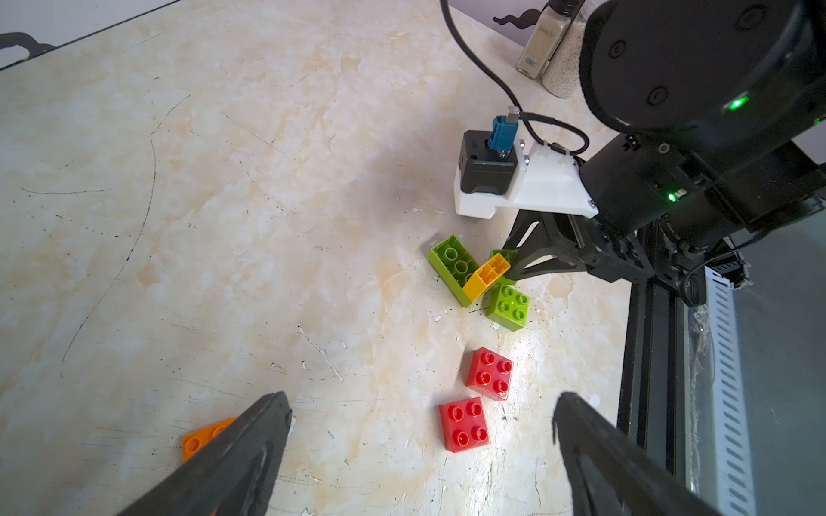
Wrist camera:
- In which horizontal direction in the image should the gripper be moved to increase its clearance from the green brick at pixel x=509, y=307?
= left
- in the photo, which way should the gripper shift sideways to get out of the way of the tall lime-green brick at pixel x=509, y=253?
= left
